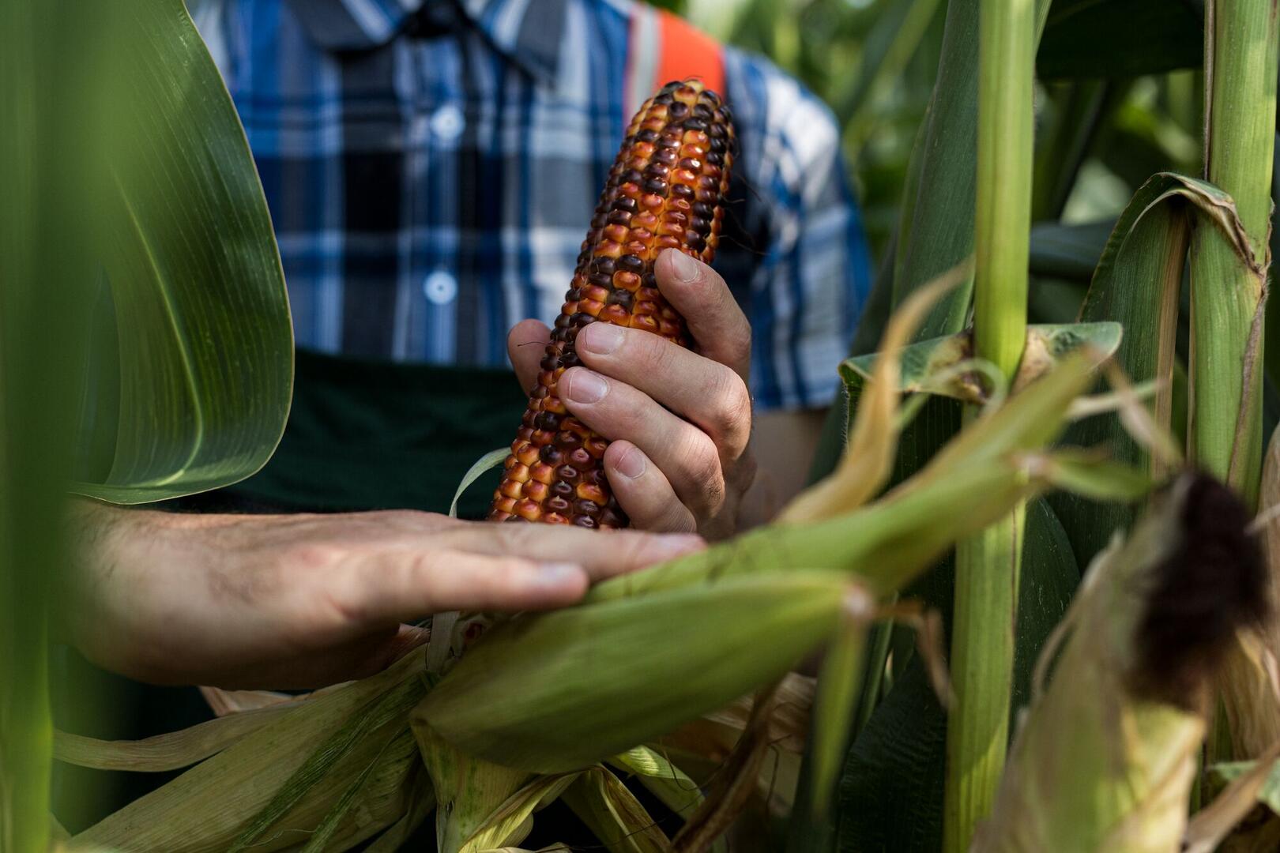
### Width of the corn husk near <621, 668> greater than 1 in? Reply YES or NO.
YES

